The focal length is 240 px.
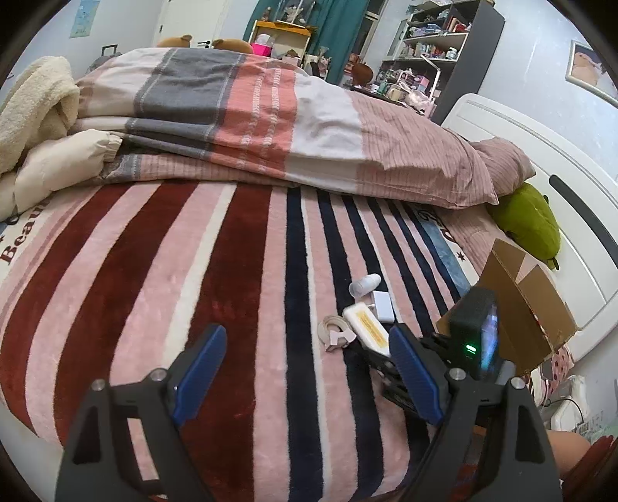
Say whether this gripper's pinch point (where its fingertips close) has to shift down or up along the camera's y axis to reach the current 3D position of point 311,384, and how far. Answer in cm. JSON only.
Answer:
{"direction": "down", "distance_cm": 9.3}

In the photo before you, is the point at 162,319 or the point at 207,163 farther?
the point at 207,163

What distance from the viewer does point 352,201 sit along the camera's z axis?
1.831ft

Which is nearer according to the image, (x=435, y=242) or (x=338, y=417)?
(x=338, y=417)

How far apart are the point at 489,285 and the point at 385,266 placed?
19.5cm

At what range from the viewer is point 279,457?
0.160 metres

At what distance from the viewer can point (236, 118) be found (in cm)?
39.1

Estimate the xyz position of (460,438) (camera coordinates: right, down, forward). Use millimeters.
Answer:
(45, 52, 44)

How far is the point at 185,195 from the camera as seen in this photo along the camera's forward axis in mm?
374

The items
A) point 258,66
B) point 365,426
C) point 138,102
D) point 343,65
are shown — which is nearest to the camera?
point 365,426

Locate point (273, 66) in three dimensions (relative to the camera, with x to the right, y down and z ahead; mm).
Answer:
(-90, -505, 456)

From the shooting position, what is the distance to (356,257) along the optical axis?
39.9cm

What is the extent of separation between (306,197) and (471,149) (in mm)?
513

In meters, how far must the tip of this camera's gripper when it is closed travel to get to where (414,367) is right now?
0.065

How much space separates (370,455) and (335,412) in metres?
0.066

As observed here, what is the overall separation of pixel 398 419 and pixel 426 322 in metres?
0.173

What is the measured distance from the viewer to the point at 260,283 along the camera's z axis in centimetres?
29.9

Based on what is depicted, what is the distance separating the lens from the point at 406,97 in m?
1.246

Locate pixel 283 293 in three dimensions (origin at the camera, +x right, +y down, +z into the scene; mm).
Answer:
(-31, 41, 299)

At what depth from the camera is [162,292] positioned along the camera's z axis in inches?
9.38

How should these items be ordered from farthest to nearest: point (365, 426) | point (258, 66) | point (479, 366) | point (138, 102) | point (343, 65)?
point (343, 65) → point (258, 66) → point (138, 102) → point (365, 426) → point (479, 366)

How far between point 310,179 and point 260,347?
1.182ft

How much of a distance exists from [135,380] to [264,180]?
42.4 centimetres

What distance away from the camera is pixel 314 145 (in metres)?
0.450

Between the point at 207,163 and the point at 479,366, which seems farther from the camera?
the point at 207,163

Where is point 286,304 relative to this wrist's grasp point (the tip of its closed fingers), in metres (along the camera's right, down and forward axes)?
(-0.026, 0.019, 0.158)

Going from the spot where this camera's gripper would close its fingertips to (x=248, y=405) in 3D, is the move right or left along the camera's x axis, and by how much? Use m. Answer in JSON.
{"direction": "left", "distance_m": 0.055}
